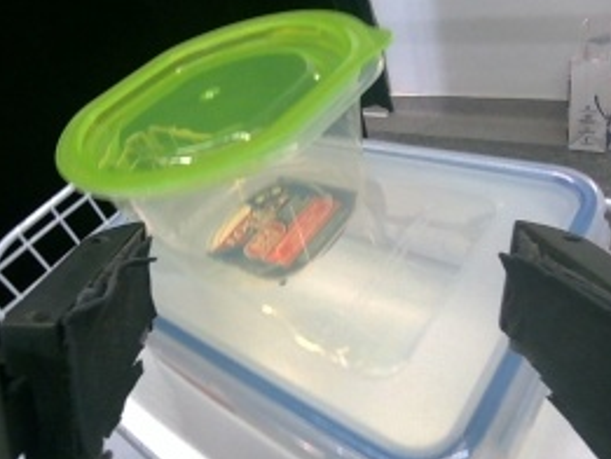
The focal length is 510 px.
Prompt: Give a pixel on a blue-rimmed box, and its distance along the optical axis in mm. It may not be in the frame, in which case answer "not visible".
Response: 445,413, 132 millimeters

